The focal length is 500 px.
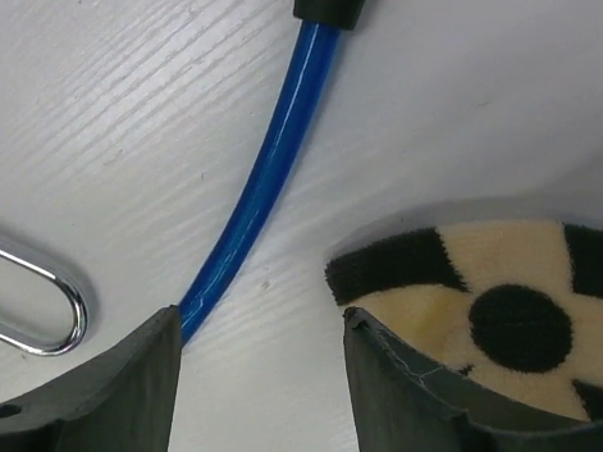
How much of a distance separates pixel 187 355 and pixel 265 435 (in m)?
0.053

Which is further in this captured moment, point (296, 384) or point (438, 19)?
point (296, 384)

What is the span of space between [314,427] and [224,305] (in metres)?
0.070

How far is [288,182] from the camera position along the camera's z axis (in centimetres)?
18.6

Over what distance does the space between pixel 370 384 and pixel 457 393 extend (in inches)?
1.14

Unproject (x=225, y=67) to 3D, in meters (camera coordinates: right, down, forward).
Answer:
(-0.027, -0.055, 0.176)

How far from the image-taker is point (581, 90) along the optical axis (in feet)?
0.557

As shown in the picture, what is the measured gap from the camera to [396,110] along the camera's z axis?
0.176 metres

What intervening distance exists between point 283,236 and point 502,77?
0.302 ft

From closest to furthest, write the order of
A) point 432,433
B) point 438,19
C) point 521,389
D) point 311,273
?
1. point 432,433
2. point 521,389
3. point 438,19
4. point 311,273

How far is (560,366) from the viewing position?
14.6cm

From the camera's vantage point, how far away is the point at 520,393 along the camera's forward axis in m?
0.145

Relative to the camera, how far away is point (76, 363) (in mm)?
219

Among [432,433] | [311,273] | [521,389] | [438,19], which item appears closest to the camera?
[432,433]

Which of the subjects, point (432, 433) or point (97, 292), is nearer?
point (432, 433)

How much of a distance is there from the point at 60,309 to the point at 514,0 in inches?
8.15

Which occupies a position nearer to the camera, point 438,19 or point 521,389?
point 521,389

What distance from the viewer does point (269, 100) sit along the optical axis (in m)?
0.178

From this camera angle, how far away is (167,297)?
20.5 centimetres

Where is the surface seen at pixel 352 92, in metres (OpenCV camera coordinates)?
(0.017, -0.045, 0.176)

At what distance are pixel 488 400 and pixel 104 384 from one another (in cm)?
6.5

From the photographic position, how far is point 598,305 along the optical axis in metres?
0.155

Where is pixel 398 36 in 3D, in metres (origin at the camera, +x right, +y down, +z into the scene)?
(0.031, -0.061, 0.169)
